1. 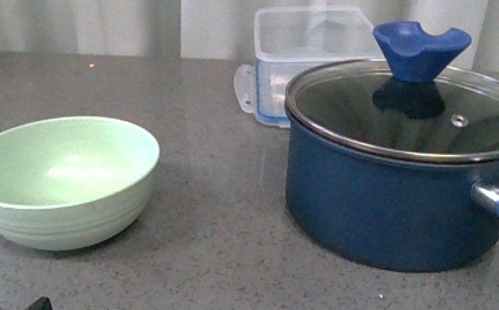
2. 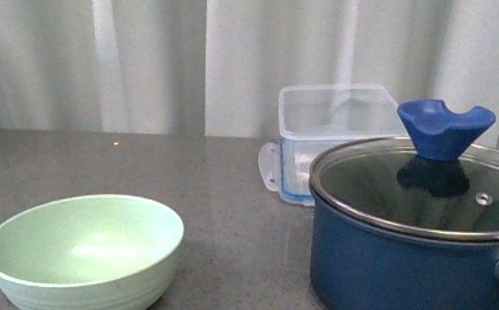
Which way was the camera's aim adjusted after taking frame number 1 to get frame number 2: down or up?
Up

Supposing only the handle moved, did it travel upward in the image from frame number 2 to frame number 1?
Yes

